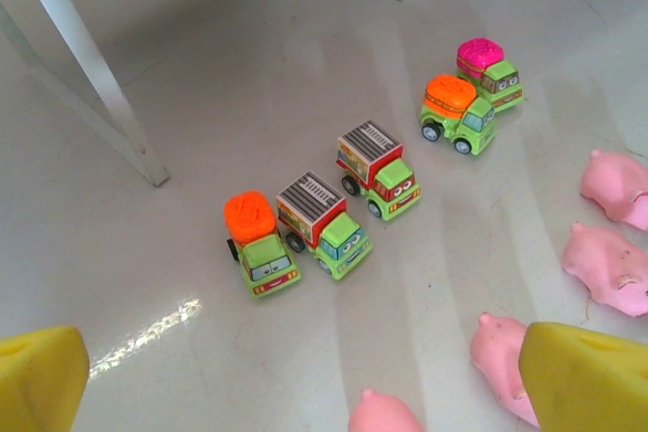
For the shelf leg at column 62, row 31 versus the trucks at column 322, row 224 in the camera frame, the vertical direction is up.
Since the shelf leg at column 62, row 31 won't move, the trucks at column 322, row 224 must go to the left in the image to meet it.
